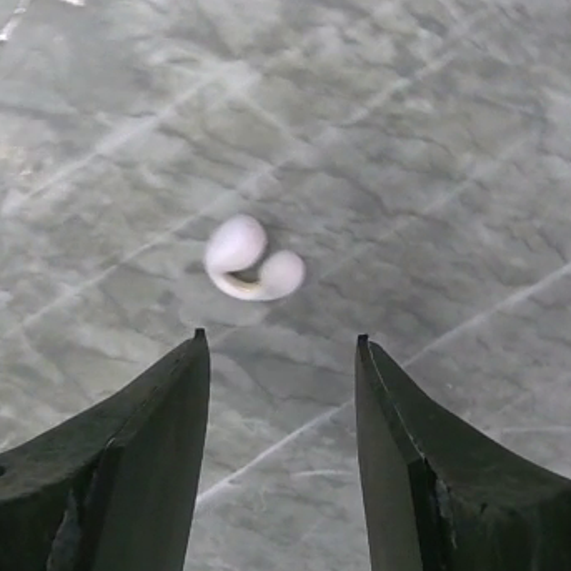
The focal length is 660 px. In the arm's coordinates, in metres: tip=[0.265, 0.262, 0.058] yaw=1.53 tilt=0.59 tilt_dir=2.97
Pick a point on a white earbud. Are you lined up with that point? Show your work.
White earbud: pixel (235, 247)
Where the gripper would land: (271, 293)
Offset right in the picture ~ -0.010 m
Offset up in the picture ~ 0.015 m
Picture right, in the arm's axes = (cos(yaw), sin(yaw)) = (cos(1.53), sin(1.53)) = (0.041, 0.999)
Picture up, in the arm's axes = (-sin(yaw), cos(yaw)) = (-0.999, 0.041)
Move = offset right * picture right + offset up * picture up = -0.010 * (0.041, 0.999) + 0.015 * (-0.999, 0.041) = (-0.015, -0.009) m
Target = tip + move = (0.265, 0.262) + (-0.015, -0.009) = (0.250, 0.253) m
Distance to move = sqrt((-0.015)**2 + (-0.009)**2) = 0.017 m
Lined up (within 0.02 m)? 0.017 < 0.02, so yes
